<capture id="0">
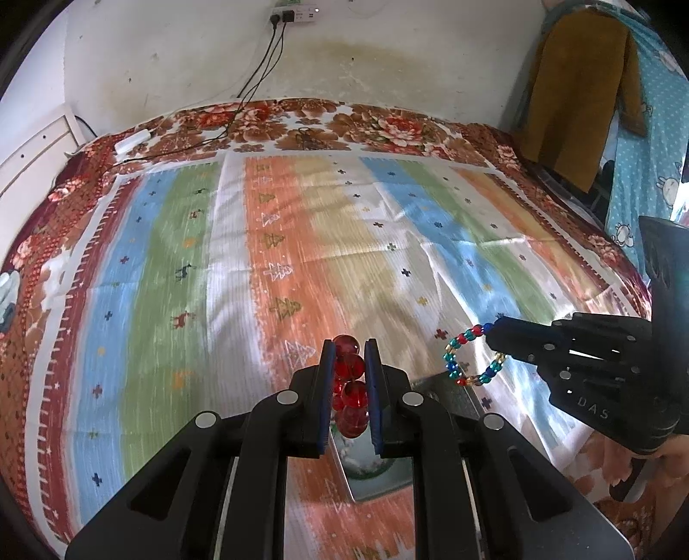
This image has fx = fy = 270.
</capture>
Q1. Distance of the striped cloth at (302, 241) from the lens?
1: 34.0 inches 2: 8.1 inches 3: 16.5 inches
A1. 3

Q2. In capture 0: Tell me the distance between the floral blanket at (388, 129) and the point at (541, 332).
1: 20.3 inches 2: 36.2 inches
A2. 2

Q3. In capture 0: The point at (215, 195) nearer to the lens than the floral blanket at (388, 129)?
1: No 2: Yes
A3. 2

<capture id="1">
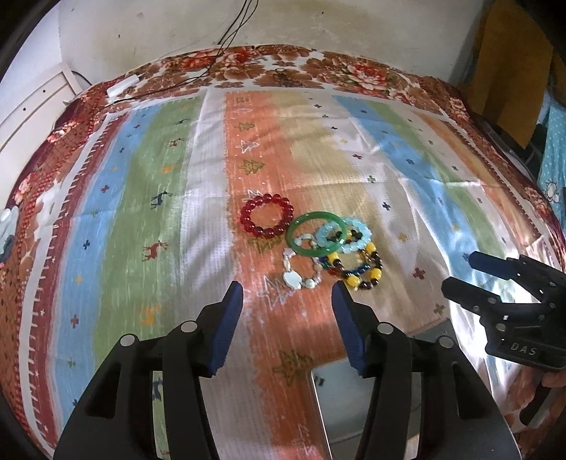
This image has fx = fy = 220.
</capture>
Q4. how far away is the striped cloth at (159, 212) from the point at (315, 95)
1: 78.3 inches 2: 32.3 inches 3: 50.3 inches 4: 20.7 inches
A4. 4

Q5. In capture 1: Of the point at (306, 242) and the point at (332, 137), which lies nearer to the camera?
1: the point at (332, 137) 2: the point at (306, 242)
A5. 2

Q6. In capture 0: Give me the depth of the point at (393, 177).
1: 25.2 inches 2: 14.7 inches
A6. 1

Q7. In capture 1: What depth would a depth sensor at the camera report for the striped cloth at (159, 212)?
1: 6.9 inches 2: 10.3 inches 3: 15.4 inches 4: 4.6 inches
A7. 2

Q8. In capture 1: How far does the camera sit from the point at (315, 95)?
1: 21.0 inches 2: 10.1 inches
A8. 1

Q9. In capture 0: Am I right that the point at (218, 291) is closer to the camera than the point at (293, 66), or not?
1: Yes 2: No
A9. 1

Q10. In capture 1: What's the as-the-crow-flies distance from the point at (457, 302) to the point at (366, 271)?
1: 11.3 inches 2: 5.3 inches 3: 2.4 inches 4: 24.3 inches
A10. 2

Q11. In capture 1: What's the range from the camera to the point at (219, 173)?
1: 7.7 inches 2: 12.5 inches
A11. 2

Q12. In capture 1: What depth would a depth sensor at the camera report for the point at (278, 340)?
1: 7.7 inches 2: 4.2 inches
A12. 1

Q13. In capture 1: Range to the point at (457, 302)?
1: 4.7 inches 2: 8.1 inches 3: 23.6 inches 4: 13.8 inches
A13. 1

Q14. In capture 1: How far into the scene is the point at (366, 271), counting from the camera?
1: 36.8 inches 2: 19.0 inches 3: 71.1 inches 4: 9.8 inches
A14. 4

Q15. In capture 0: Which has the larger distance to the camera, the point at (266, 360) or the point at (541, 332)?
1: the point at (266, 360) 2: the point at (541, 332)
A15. 1

